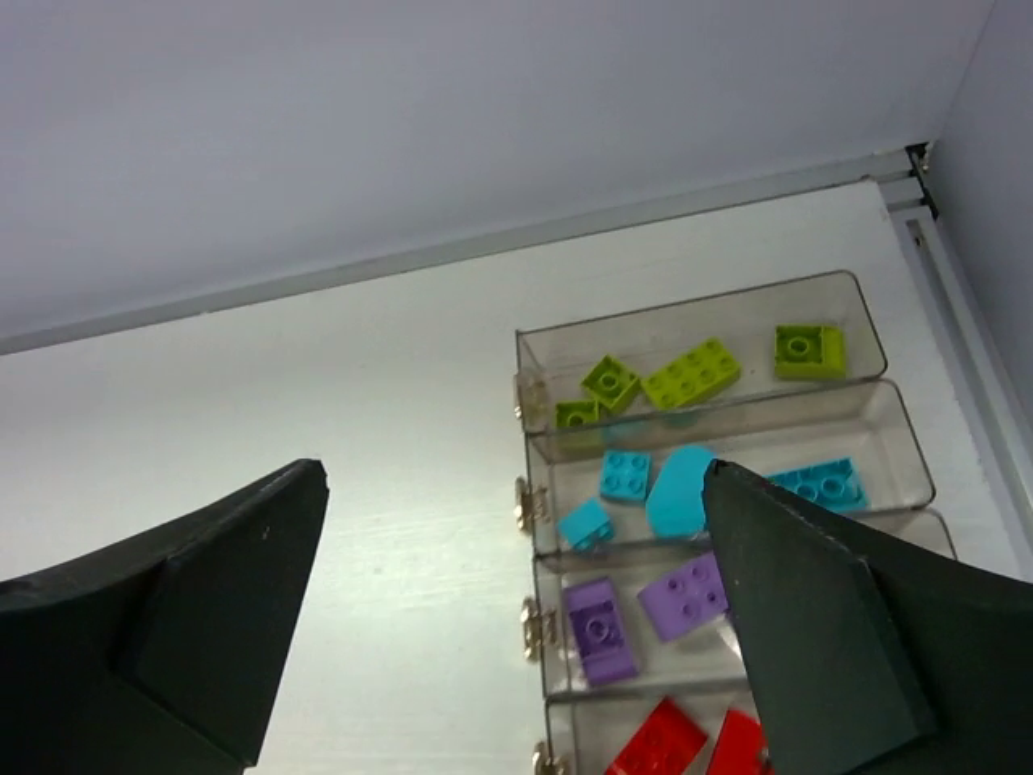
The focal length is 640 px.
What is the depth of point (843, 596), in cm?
8.4
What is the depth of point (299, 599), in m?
0.14
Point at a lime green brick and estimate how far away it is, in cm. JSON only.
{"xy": [694, 378], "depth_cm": 44.8}
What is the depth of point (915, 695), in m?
0.07
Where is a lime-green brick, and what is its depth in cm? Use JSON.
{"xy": [610, 383], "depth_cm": 47.2}
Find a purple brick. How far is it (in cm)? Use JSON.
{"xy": [686, 598], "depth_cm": 37.1}
